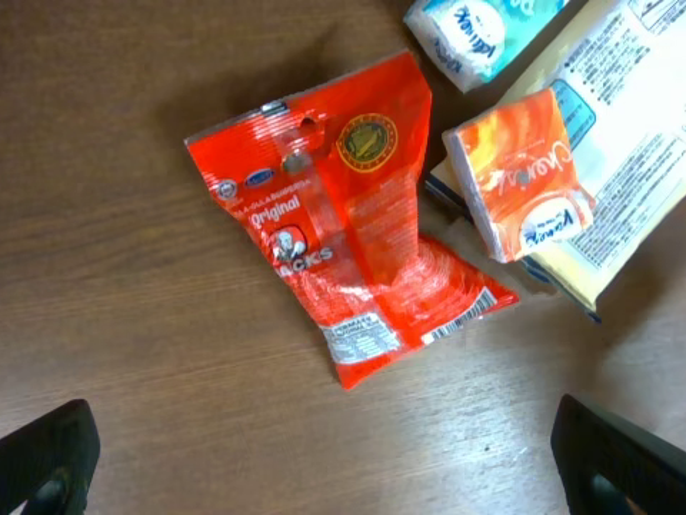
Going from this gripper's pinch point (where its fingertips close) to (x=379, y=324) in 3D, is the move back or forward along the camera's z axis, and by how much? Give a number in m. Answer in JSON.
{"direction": "forward", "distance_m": 0.133}

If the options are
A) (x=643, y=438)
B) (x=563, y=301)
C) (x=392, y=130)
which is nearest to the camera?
(x=643, y=438)

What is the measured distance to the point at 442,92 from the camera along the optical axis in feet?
0.867

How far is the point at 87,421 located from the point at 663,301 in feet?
1.191

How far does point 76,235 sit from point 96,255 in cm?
1.4

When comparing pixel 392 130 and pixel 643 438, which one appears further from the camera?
pixel 392 130

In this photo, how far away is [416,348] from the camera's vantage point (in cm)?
24.4

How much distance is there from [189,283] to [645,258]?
11.64 inches

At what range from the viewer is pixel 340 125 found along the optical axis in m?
0.216

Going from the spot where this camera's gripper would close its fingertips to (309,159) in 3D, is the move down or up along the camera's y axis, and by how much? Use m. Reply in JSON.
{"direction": "up", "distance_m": 0.079}

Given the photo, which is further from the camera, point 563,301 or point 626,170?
point 563,301

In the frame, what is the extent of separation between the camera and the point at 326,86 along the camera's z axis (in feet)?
0.720

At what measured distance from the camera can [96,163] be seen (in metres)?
0.228

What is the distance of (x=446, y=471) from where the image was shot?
31.2cm

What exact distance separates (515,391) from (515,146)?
0.168 meters

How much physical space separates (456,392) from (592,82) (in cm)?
19.9

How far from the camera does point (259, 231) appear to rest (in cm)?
21.9

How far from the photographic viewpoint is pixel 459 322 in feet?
0.793

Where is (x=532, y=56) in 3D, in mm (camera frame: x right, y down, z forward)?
(110, -117, 273)

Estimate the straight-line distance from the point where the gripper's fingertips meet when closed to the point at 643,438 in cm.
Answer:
5.6

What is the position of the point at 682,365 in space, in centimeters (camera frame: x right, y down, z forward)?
(24.8, 7.9, 34.3)

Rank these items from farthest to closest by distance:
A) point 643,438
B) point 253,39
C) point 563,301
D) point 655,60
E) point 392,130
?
point 563,301
point 655,60
point 253,39
point 392,130
point 643,438

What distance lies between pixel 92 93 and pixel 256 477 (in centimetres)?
23.3

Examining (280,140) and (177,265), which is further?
(177,265)

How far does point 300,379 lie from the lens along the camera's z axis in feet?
0.902

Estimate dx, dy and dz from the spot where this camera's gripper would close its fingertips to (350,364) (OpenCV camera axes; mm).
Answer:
(8, 24, 156)

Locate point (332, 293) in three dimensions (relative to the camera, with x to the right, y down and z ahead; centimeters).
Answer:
(-0.5, 1.7, 22.2)
